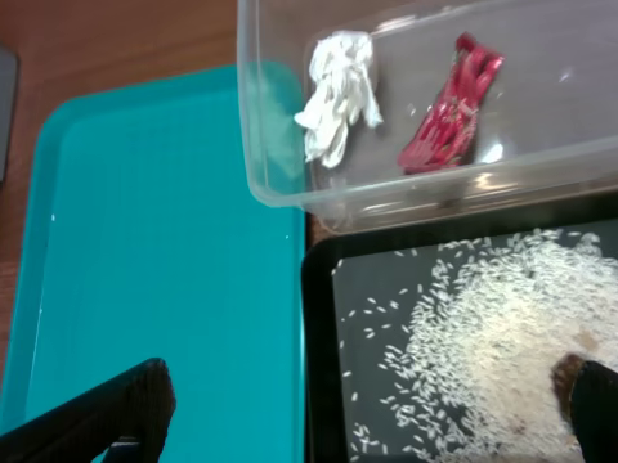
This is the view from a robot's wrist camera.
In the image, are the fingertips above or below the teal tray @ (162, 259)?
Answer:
In the image, the fingertips are below the teal tray @ (162, 259).
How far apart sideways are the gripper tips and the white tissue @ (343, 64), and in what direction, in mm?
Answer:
Maybe 22 millimetres left.
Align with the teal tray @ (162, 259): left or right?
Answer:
Confirmed: left.
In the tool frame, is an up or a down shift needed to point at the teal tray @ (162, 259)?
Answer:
Move down.
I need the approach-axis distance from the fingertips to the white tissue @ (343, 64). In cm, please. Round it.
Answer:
It's 26 centimetres.
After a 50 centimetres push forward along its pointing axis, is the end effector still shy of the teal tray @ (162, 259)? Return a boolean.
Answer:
False
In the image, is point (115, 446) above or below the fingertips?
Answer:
Point (115, 446) appears below the fingertips in the image.
